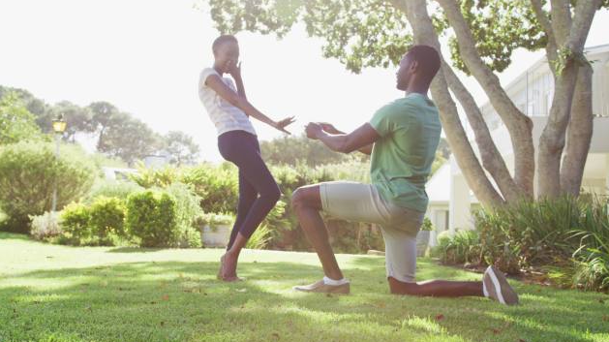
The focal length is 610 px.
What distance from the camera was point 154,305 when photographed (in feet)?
12.1

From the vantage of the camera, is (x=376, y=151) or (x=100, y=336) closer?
(x=100, y=336)

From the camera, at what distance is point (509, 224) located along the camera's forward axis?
297 inches

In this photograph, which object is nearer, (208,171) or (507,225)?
(507,225)

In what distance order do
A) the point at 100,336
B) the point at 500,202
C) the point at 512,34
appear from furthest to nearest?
the point at 512,34
the point at 500,202
the point at 100,336

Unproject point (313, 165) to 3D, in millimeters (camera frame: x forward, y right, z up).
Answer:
(58961, 839, 558)

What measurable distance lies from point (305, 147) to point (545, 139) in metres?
50.1

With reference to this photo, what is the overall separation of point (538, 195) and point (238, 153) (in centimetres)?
592

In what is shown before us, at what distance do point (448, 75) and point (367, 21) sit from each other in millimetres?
5351

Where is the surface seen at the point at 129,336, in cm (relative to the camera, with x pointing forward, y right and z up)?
(283, -80, -76)

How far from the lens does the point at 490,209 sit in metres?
9.19

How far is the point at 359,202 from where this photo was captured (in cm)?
396

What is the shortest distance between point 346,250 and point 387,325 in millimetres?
16074

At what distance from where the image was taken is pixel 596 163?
1942 centimetres

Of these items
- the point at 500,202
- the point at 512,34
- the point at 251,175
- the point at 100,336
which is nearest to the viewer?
the point at 100,336

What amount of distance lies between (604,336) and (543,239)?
4.10 meters

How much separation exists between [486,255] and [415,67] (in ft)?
14.0

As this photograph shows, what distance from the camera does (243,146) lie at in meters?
4.95

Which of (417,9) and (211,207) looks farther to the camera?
(211,207)

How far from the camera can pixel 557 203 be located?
7.57 metres

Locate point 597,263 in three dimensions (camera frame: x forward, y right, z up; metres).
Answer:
(5.57, 2.68, -0.84)

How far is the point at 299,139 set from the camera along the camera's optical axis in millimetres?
60221

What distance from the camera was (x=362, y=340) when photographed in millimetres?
2753
